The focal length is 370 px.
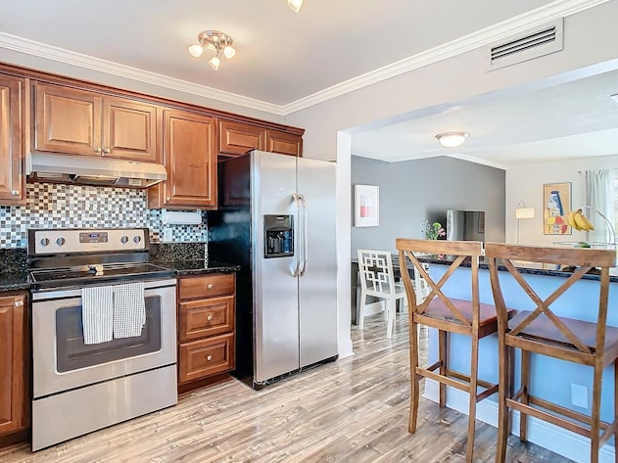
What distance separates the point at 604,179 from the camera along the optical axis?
6.80m

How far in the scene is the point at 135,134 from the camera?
108 inches

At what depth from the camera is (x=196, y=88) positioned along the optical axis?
10.9ft

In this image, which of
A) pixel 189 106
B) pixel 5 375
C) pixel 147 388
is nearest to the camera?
pixel 5 375

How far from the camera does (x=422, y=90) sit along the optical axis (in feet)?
8.94

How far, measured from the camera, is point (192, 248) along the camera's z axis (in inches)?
131

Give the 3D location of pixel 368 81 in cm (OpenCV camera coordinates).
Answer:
(49, -124, 307)

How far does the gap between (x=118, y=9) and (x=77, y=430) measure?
8.06 feet

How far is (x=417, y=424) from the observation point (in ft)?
7.67

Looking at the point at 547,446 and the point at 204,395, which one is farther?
the point at 204,395

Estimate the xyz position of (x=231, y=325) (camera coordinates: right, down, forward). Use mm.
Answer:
(-614, 746, 2943)

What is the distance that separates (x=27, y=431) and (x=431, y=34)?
3452 millimetres

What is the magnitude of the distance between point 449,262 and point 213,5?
2.14 meters

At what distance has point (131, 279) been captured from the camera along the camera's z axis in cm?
236

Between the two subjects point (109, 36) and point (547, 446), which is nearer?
point (547, 446)

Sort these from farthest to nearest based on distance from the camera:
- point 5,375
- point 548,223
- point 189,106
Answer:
point 548,223 > point 189,106 > point 5,375

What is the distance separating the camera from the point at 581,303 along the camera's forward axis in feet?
6.60

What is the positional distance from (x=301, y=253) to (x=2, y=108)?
2153mm

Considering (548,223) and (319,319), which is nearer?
(319,319)

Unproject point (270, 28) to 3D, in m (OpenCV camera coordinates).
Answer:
(-0.24, -1.28, 2.34)

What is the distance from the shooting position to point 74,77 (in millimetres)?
2511

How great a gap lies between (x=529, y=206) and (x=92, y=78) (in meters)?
8.20

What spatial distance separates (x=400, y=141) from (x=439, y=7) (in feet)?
8.43
